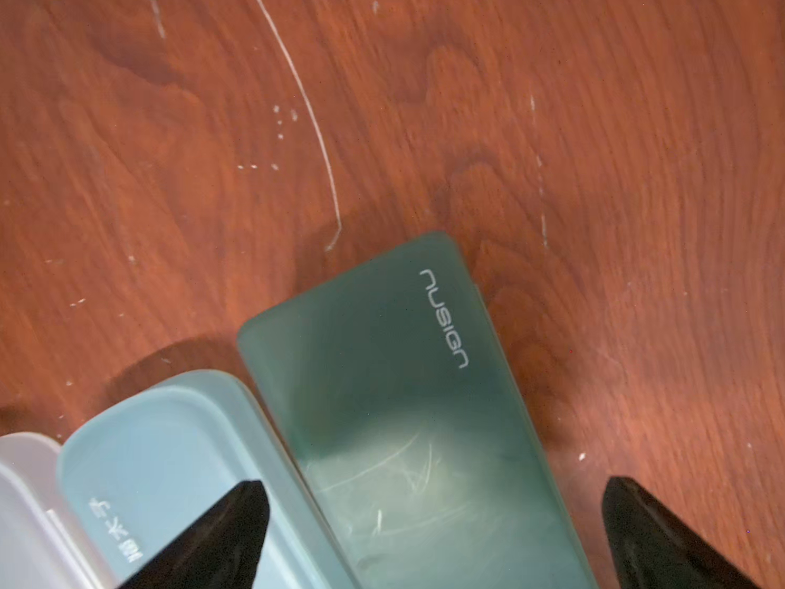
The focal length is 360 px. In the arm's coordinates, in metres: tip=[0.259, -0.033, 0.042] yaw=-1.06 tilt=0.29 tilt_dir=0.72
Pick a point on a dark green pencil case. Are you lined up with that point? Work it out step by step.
Dark green pencil case: pixel (412, 415)
Where the gripper would land: (446, 497)
Error right in the picture ≈ -0.010 m
Error up in the picture ≈ 0.022 m
Picture right, in the arm's axes = (cos(yaw), sin(yaw)) = (cos(-1.06), sin(-1.06)) = (0.489, -0.872)
Picture up, in the arm's axes = (-sin(yaw), cos(yaw)) = (0.872, 0.489)
Move = error right × picture right + error up × picture up = -0.010 × (0.489, -0.872) + 0.022 × (0.872, 0.489) = (0.014, 0.019) m
Target = tip + move = (0.259, -0.033) + (0.014, 0.019) = (0.273, -0.014) m
Length of the move = √(0.014² + 0.019²) = 0.024 m
Lined up (within 0.02 m)? 0.024 ≥ 0.02, so no
